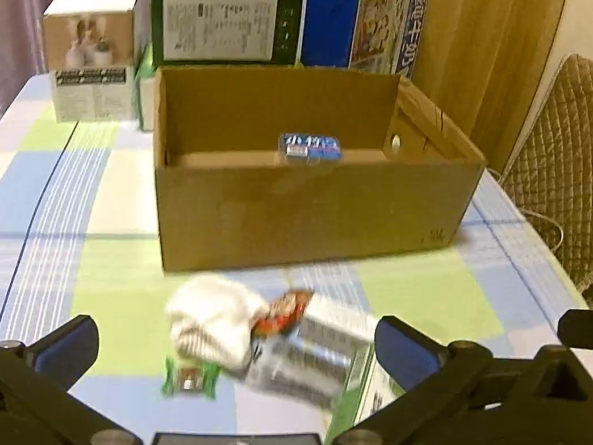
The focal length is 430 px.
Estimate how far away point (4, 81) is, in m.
1.449
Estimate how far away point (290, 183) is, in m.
0.362
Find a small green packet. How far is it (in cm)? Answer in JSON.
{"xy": [189, 378], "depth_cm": 32.5}
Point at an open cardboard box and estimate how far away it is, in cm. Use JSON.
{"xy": [305, 202], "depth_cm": 38.0}
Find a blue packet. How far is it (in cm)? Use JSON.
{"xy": [310, 147], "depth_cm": 54.9}
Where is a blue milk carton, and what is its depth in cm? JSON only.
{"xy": [365, 24], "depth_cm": 57.8}
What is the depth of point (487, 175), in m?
0.610
